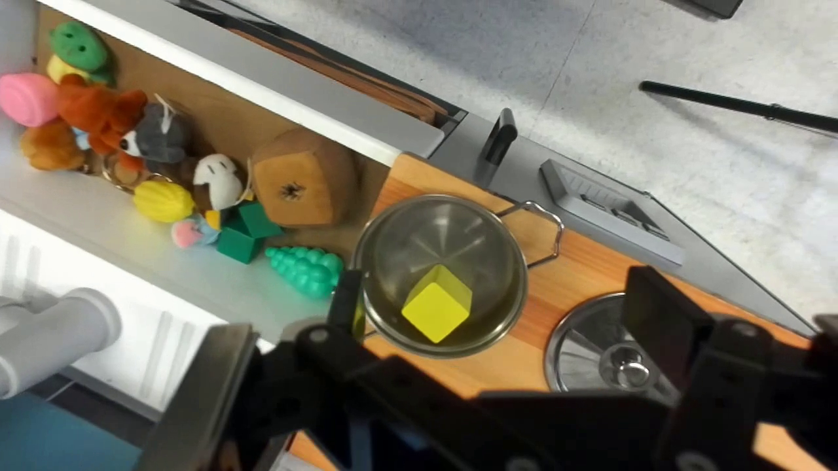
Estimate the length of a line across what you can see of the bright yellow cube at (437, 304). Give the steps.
True size ≈ 3.9 cm
Edge pixels: (416, 329), (460, 280)
Size in the image = √((460 - 416)² + (329 - 280)²) = 66 px
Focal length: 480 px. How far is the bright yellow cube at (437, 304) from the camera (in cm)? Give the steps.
Distance = focal length · true size / size in the image = 480 · 3.9 / 66 = 28.4 cm
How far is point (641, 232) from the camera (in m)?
0.375
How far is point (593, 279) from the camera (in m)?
0.286
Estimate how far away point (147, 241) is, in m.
0.387
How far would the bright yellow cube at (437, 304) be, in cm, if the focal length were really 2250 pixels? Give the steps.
Distance = focal length · true size / size in the image = 2250 · 3.9 / 66 = 133.0 cm
